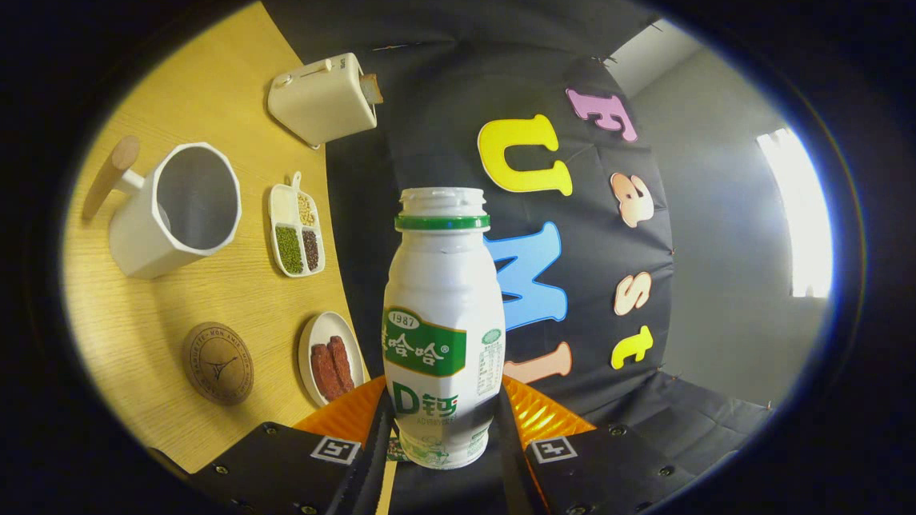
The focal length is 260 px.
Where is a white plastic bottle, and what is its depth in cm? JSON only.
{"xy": [443, 319], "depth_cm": 9.2}
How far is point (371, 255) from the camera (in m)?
0.79
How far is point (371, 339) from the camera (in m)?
0.81
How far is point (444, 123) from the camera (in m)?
0.77
